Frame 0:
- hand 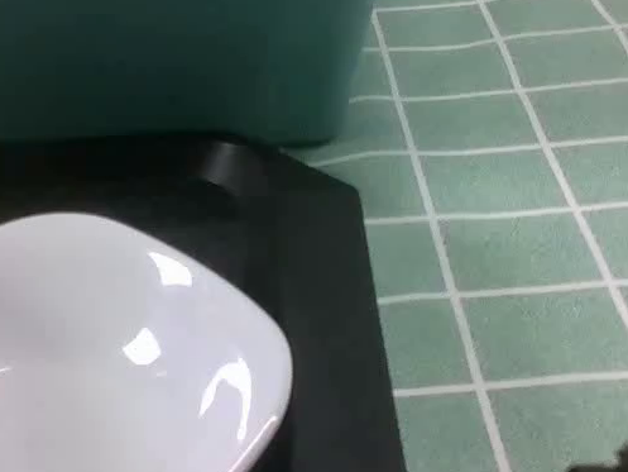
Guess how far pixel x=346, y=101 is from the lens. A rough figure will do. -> 42 cm
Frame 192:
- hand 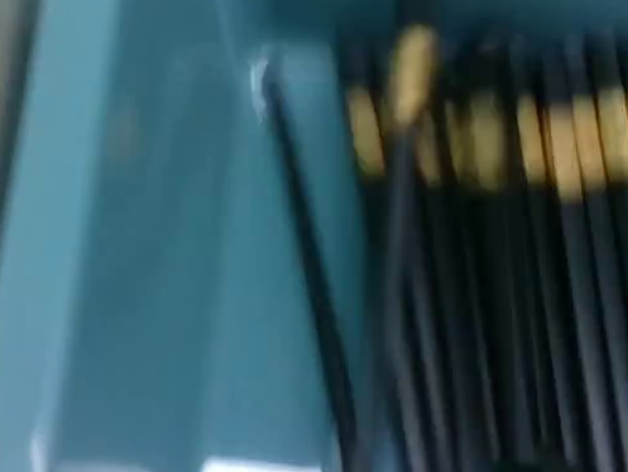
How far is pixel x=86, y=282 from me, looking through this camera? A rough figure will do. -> 20 cm
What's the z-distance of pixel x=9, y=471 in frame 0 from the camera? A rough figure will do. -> 29 cm
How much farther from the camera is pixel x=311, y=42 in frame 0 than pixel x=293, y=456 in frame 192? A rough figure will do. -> 11 cm
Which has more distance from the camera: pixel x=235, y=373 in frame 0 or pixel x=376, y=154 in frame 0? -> pixel x=376, y=154 in frame 0
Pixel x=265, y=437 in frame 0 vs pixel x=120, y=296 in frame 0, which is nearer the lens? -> pixel x=265, y=437 in frame 0
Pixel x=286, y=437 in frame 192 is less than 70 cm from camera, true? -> yes
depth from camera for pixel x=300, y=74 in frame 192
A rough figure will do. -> 32 cm
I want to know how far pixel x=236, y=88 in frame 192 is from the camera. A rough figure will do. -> 30 cm
